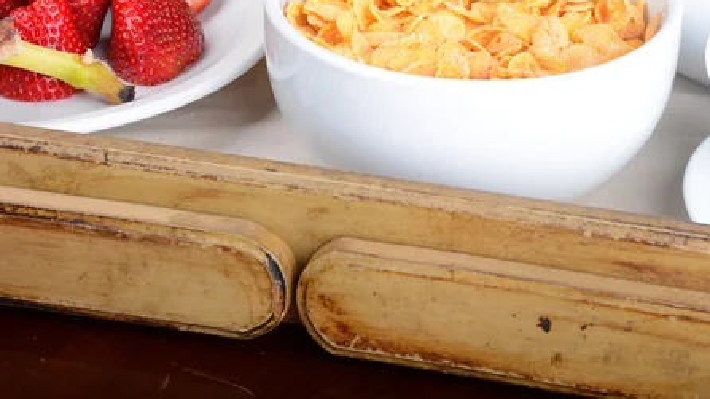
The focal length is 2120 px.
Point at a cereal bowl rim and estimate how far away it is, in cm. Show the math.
Pixel: (435, 81)
Edges: (266, 5), (680, 5)
Apparent size = 680 - 266 = 414 px
True size ~ 14.0 cm
Distance from the camera = focal length * true size / apparent size = 2120 * 14.0 / 414 = 71.7 cm
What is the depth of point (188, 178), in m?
0.665
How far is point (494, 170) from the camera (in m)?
0.690
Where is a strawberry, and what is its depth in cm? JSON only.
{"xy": [152, 26], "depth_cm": 77.6}
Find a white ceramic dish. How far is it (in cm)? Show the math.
Pixel: (473, 113)
Edges: (266, 53), (670, 88)
Apparent size = sqrt((670 - 266)**2 + (88 - 53)**2) = 406 px
True size ~ 13.3 cm
Distance from the camera = focal length * true size / apparent size = 2120 * 13.3 / 406 = 69.4 cm
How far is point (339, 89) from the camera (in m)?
0.686
